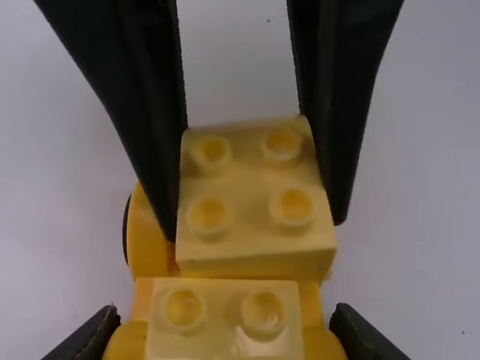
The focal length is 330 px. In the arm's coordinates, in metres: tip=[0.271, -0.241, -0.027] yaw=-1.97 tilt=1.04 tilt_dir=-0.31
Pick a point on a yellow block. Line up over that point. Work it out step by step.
Yellow block: at (252, 180)
Spot straight below the gripper: (218, 326)
Error right in the image ≈ 0.014 m
Error up in the image ≈ 0.022 m
Image right, in the arm's axes = (cos(yaw), sin(yaw)) = (cos(-1.97), sin(-1.97)) = (-0.389, -0.921)
Image up, in the arm's axes = (-sin(yaw), cos(yaw)) = (0.921, -0.389)
Move = error right · image right + error up · image up = 0.014 · (-0.389, -0.921) + 0.022 · (0.921, -0.389) = (0.015, -0.021) m
Target = tip + move = (0.271, -0.241) + (0.015, -0.021) = (0.286, -0.262) m
Length of the move = √(0.015² + (-0.021)²) = 0.026 m
Already lined up (within 0.02 m)? 0.026 ≥ 0.02, so no
